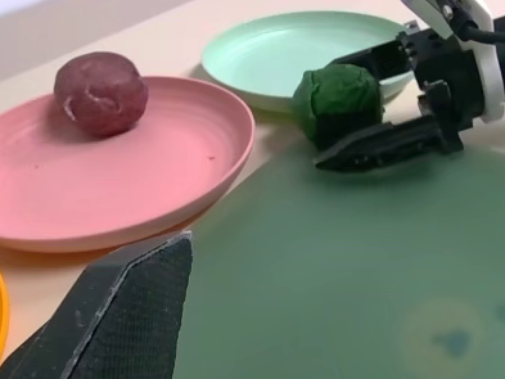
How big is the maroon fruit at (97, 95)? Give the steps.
True size ≈ 5.9 cm
Edge pixels: (72, 121), (131, 62)
Size in the image = √((131 - 72)² + (121 - 62)²) = 83 px
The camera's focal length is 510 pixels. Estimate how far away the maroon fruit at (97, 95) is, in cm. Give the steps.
Depth = focal length · true size / size in the image = 510 · 5.9 / 83 = 36.3 cm
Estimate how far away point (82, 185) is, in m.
0.33
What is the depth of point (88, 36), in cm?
57.0
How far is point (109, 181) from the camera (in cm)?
32.9
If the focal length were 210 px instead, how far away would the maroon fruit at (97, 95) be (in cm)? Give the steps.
Depth = focal length · true size / size in the image = 210 · 5.9 / 83 = 14.9 cm
